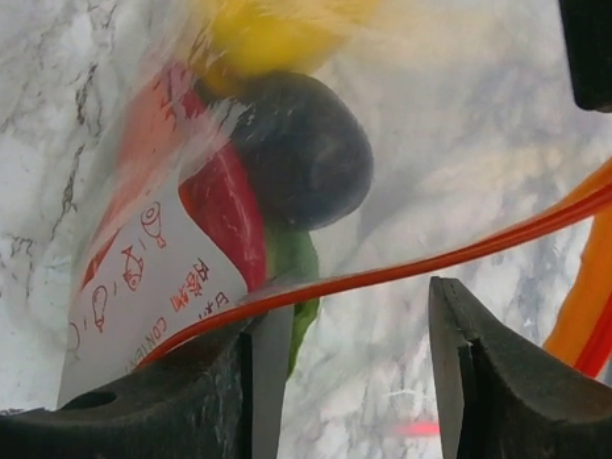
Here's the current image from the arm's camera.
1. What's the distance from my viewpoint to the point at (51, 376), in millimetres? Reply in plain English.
The point at (51, 376) appears at a camera distance of 288 millimetres.
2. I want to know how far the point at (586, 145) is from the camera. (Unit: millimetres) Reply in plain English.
Along the camera's viewing axis, the point at (586, 145) is 445 millimetres out.
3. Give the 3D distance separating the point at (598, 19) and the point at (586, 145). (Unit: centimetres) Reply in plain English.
The 3D distance between the point at (598, 19) and the point at (586, 145) comes to 42.9 centimetres.
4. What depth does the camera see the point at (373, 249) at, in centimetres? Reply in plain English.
The range from the camera to the point at (373, 249) is 35.9 centimetres.
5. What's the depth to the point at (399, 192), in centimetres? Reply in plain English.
Along the camera's viewing axis, the point at (399, 192) is 36.7 centimetres out.
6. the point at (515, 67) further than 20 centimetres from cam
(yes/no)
yes
